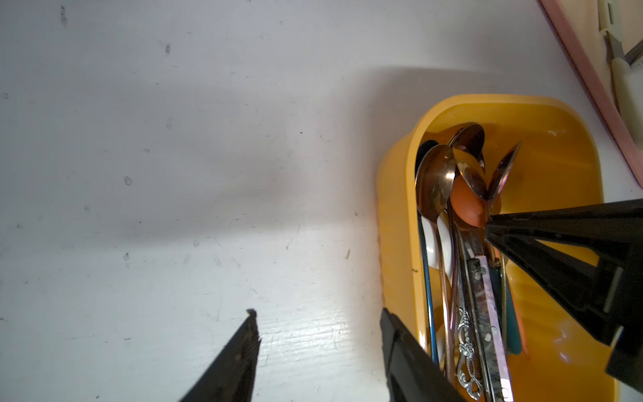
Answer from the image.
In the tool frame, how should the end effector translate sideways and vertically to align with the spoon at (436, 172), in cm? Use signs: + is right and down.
+8.7, -2.7
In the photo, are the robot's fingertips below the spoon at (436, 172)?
yes
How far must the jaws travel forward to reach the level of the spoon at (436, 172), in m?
0.096
